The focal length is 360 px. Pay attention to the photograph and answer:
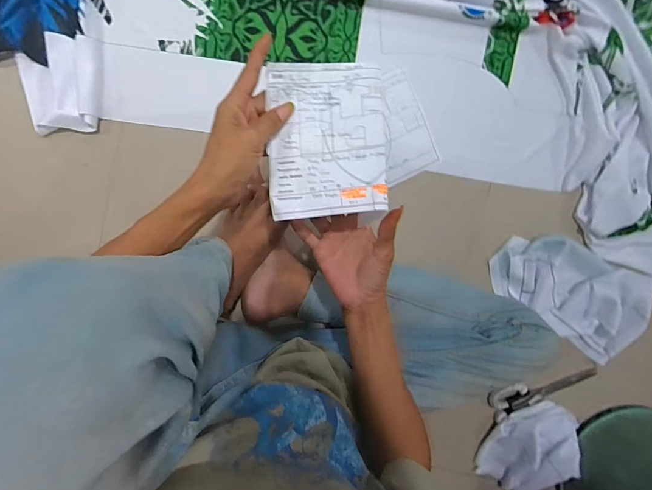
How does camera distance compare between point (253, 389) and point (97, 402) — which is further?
point (253, 389)

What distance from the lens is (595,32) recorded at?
58.0 cm

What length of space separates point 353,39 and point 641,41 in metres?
0.46

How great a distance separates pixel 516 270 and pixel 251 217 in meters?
0.46

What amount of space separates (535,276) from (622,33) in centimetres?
39.2

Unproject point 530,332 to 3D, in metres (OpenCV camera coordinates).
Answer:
(0.299, 0.130, 0.549)

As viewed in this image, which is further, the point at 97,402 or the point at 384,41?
the point at 384,41

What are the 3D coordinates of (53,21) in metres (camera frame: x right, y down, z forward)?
(-0.397, -0.325, 0.491)

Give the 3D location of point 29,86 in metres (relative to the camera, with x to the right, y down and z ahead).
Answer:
(-0.441, -0.234, 0.499)

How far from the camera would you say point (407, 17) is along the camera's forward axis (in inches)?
22.08

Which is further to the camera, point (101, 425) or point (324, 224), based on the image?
point (324, 224)

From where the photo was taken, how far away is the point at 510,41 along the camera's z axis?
58.2 centimetres

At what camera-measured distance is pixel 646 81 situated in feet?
1.98

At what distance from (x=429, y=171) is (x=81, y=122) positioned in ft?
1.78

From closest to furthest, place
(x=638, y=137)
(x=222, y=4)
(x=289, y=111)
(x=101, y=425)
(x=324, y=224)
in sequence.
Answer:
(x=101, y=425), (x=289, y=111), (x=324, y=224), (x=222, y=4), (x=638, y=137)

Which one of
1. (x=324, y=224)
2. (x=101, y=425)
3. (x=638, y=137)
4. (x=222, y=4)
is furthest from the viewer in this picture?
(x=638, y=137)

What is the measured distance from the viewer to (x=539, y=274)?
2.078ft

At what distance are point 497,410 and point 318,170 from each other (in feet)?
1.97

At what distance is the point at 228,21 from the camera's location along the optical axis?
531mm

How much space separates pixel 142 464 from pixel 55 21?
2.064 feet

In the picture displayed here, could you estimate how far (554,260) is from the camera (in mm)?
629

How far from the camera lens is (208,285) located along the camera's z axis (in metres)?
0.32

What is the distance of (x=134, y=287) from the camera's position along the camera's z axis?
0.16 metres
